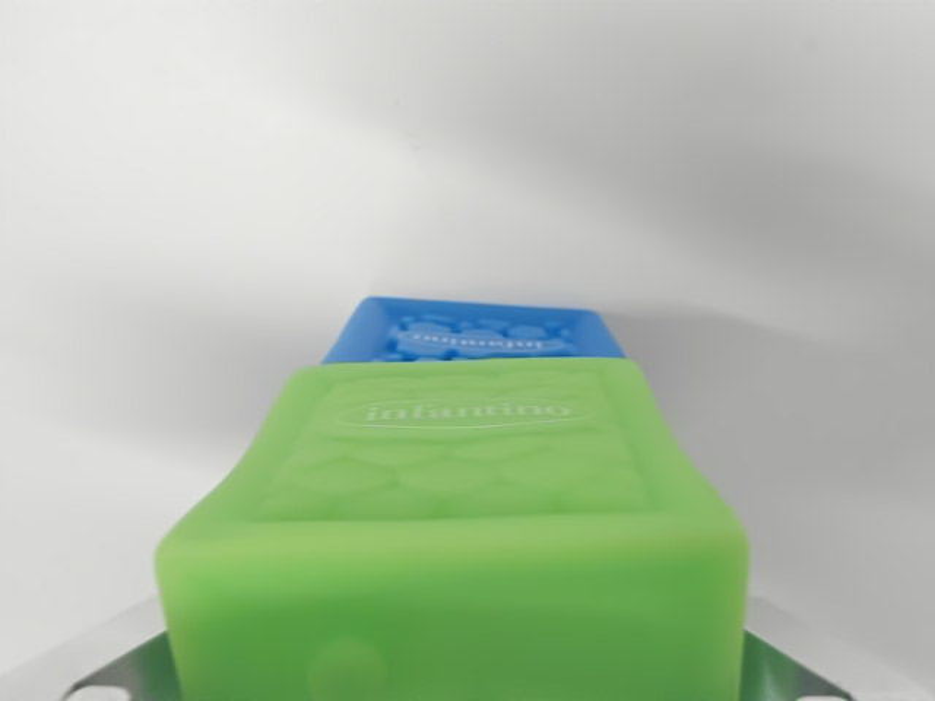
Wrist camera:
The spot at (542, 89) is 0.0 cm above the tabletop.
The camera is 16.2 cm above the tabletop.
